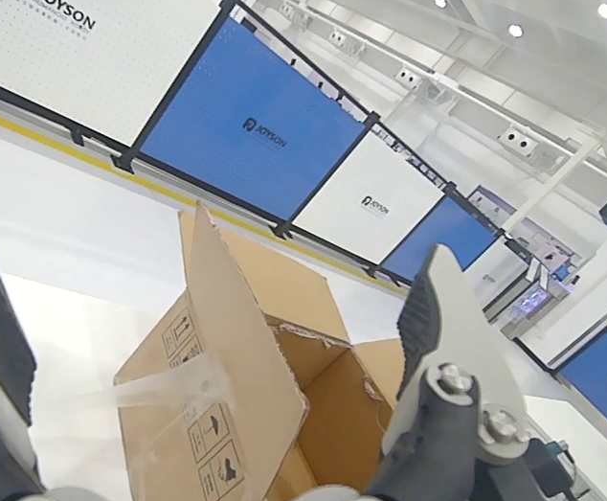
- Under 1 m from the camera, pixel (102,335)? Return a boolean.
- true
- Any idea how far pixel (439,61) is from pixel (185,354) (metres)?
- approx. 10.5 m
- Can you measure pixel (102,335) to pixel (141,22) (metres)?
- approx. 2.1 m
